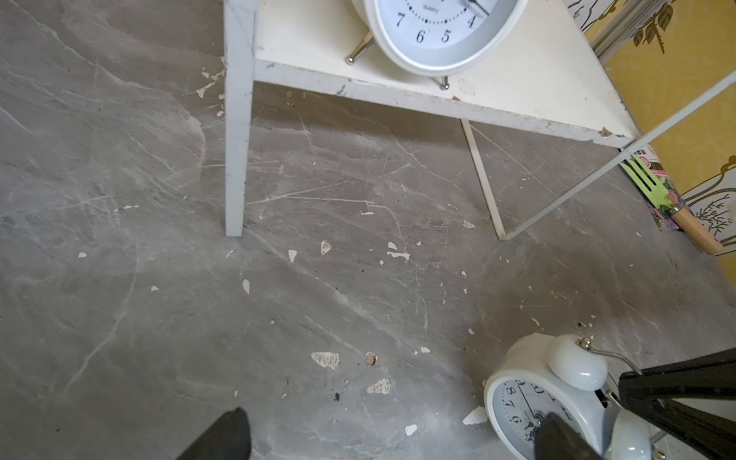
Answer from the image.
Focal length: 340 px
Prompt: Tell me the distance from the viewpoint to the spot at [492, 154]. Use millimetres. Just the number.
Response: 445

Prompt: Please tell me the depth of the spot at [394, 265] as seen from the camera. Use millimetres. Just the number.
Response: 320

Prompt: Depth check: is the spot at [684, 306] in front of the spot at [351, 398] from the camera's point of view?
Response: No.

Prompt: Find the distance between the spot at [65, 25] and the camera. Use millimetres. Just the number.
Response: 315

